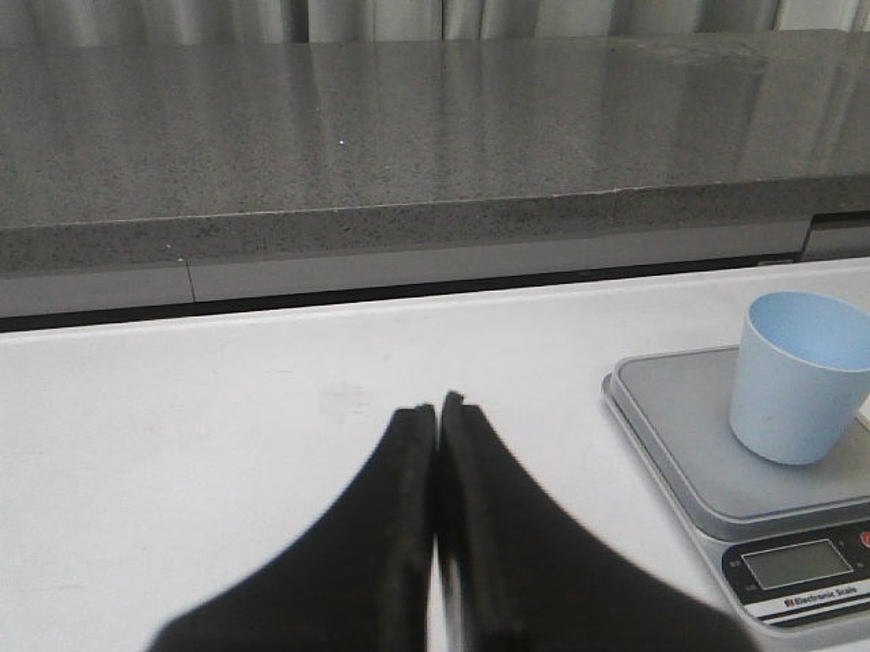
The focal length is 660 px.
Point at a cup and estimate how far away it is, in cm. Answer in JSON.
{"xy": [802, 379], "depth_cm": 34.6}
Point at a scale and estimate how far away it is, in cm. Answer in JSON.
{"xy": [780, 533], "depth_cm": 36.9}
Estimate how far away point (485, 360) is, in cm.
53.3
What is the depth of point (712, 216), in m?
0.62
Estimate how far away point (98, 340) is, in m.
0.55
